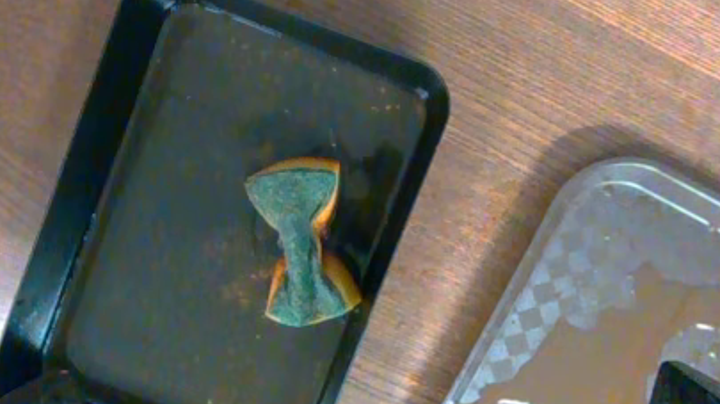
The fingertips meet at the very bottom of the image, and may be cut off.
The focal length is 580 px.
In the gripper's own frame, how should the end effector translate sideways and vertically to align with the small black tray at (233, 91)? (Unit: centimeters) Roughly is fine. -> Left 8 cm, then down 3 cm
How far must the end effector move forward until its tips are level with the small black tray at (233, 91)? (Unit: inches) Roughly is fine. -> Approx. 11 in
